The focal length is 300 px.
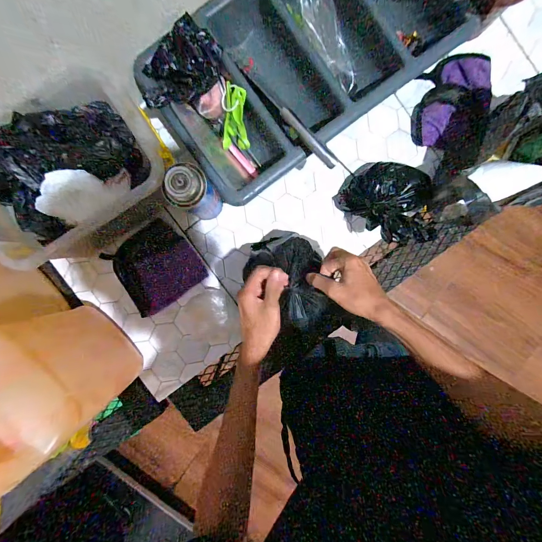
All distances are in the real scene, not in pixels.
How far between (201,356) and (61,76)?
0.52 meters

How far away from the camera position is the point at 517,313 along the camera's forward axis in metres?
1.27

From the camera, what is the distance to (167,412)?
25.10 inches

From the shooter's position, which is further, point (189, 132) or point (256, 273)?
point (189, 132)

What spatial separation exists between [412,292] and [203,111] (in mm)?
1206

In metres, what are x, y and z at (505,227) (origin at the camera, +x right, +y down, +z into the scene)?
(1.018, -0.186, 1.291)

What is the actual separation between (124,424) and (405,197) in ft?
2.33

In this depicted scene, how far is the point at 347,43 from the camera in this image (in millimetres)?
533

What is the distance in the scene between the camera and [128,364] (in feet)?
1.81

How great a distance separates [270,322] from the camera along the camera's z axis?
41.7 cm

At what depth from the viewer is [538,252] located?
1.26 meters

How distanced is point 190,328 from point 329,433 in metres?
0.33

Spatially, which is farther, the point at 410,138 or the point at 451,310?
the point at 451,310

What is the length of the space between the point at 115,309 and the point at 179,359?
165 mm

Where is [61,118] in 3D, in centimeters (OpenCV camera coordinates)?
(-29.4, -21.3, 41.6)

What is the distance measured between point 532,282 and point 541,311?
0.13m

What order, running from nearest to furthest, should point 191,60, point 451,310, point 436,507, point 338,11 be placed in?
point 436,507
point 191,60
point 338,11
point 451,310

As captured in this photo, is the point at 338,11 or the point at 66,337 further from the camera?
the point at 338,11

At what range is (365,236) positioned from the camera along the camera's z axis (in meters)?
0.60

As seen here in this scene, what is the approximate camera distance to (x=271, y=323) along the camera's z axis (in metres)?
0.42

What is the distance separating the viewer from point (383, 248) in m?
0.61

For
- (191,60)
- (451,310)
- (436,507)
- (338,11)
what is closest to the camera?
(436,507)

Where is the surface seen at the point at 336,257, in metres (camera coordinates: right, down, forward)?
(0.098, -0.021, 0.449)
